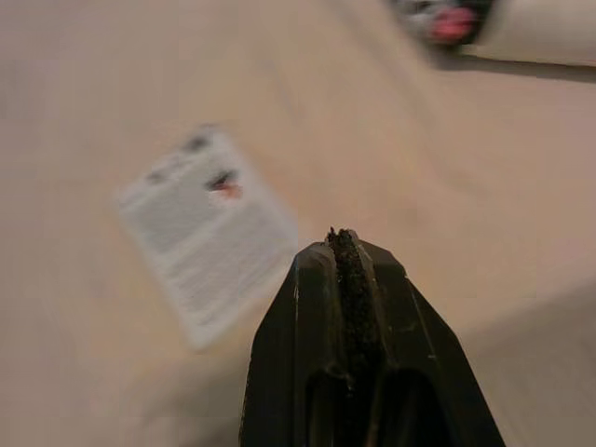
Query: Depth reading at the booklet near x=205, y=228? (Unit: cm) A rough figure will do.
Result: 33 cm
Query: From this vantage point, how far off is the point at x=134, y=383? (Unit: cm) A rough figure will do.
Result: 29 cm
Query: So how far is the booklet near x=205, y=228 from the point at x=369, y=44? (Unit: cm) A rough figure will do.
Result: 27 cm
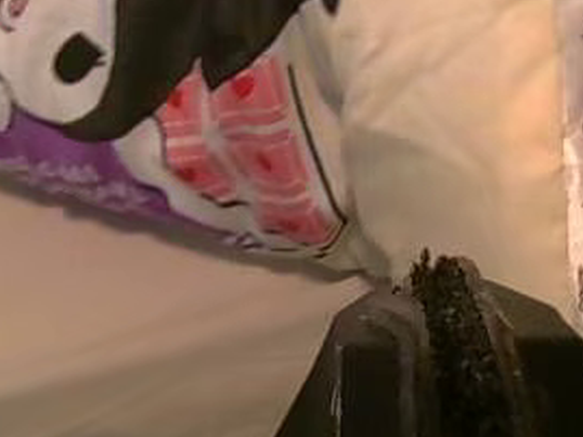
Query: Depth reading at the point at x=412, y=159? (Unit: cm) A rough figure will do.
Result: 24 cm
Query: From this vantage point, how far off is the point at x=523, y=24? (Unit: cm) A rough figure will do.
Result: 23 cm
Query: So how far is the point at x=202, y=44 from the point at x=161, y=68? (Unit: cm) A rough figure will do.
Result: 2 cm
